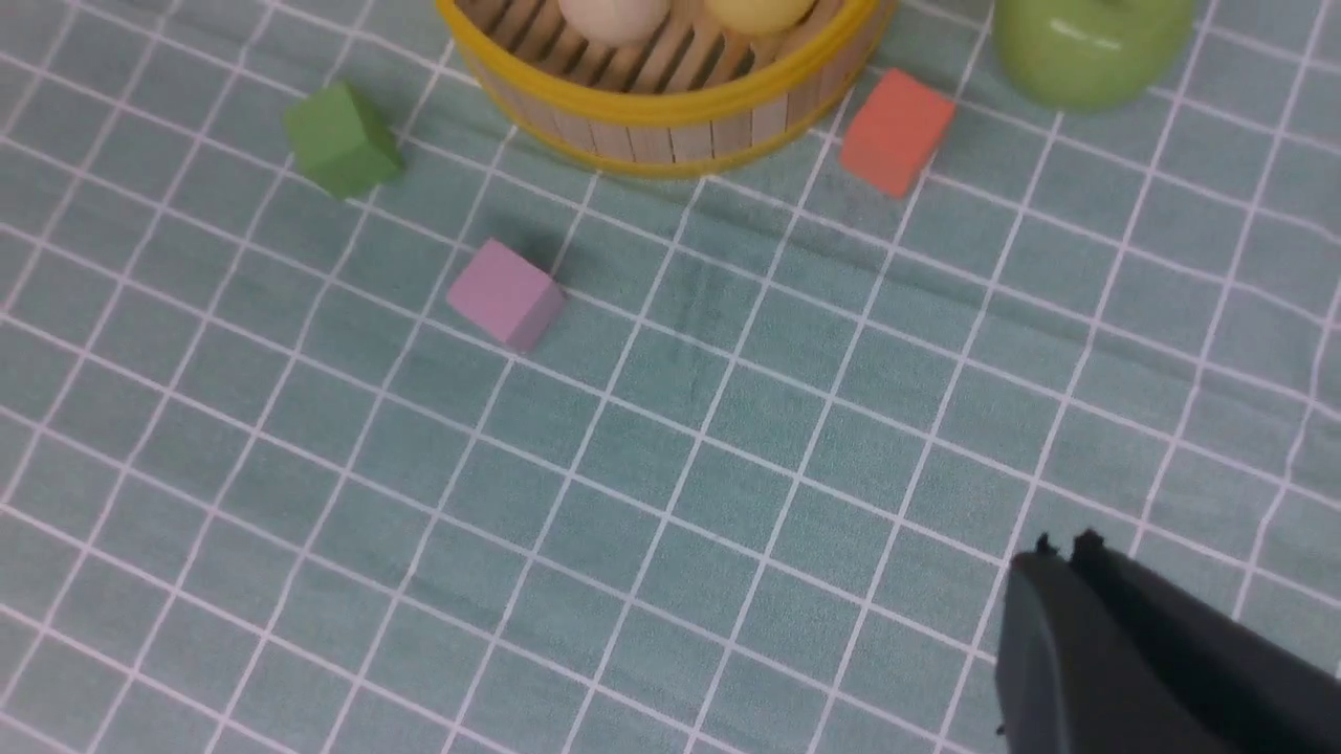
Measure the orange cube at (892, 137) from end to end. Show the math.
Real size ≈ 4.8 cm
Opposite edges: (866, 180), (923, 86)
Apparent size = √((923 - 866)² + (180 - 86)²) = 110 px
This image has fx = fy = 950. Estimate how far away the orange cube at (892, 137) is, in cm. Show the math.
Distance from the camera = focal length · real size / apparent size = 950 · 4.8 / 110 = 41.5 cm
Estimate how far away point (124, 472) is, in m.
0.475
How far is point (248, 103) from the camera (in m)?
0.512
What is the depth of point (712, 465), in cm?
44.4
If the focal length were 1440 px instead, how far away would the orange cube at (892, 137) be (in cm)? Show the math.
Distance from the camera = focal length · real size / apparent size = 1440 · 4.8 / 110 = 62.8 cm
